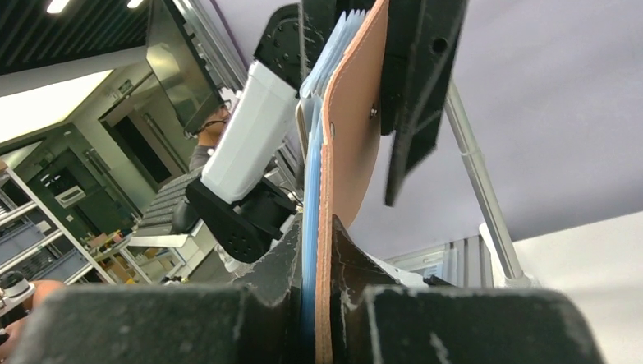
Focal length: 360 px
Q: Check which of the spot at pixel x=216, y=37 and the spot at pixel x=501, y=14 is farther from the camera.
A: the spot at pixel x=216, y=37
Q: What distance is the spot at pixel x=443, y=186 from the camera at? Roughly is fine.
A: about 69 centimetres
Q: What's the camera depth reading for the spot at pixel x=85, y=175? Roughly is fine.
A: about 444 centimetres
